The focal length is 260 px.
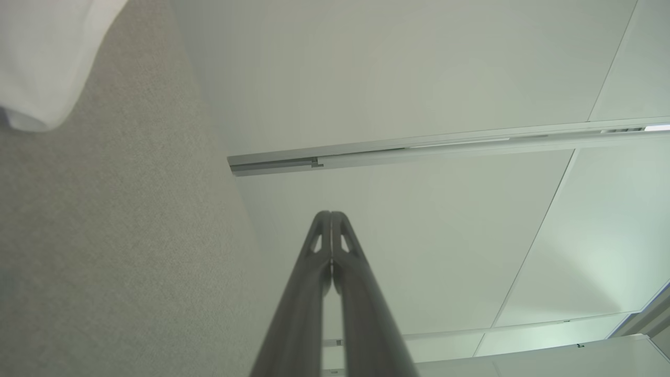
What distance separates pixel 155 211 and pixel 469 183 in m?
0.65

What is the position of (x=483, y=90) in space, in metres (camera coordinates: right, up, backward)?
(0.297, 0.181, -0.502)

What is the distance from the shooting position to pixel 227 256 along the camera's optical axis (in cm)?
34.7

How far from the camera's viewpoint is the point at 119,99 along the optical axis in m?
0.19

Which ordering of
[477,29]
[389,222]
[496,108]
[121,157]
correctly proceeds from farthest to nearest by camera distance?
[389,222]
[496,108]
[477,29]
[121,157]

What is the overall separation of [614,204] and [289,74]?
91.4cm

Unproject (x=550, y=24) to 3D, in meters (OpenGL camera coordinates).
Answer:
(0.389, 0.282, -0.439)

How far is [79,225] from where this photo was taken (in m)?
0.15

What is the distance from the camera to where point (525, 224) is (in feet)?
2.21

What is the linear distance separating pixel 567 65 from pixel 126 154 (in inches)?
27.32

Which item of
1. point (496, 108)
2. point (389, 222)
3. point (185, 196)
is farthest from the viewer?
point (389, 222)

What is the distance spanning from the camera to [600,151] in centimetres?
58.4

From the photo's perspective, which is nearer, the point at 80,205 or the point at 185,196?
the point at 80,205

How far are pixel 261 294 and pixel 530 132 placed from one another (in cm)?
64.8

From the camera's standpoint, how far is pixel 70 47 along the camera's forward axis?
5.85 inches

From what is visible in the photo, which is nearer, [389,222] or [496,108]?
[496,108]

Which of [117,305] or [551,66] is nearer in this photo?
[117,305]

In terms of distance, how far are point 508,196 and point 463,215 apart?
120mm

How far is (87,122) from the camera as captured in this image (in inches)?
6.20

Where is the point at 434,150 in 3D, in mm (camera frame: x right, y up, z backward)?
(231, 73, -587)

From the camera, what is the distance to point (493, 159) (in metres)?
0.60

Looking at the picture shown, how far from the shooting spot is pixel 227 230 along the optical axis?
0.35 m

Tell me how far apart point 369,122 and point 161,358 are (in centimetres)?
48.7
